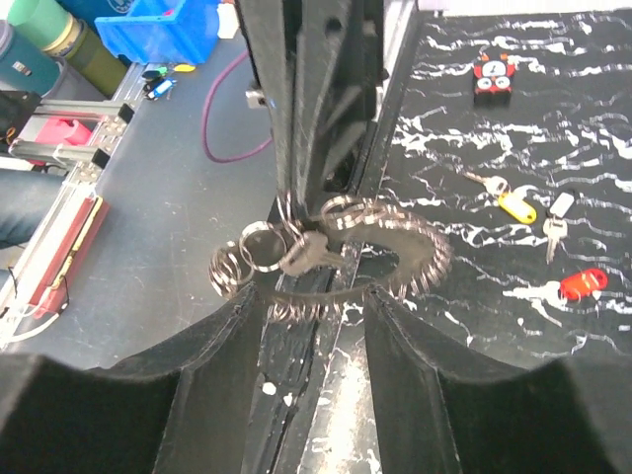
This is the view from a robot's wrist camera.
### To get the red key near (580, 285) onto the yellow key near (512, 202), is the required image direction down or up?
Up.

### moving the gripper 80 millimetres forward: do the fingertips end up short of the red key near (580, 285)? Return a boolean.
True

### Which way must the red key near (580, 285) move, left or right in the image, to line up with the gripper?
Left.

### So, are my fingers currently left of the yellow key near (512, 202)? Return a boolean.
True

### In the direction the gripper is pointing, would moving 160 millimetres leave the fingertips short of the yellow key near (512, 202)? Return a boolean.
True

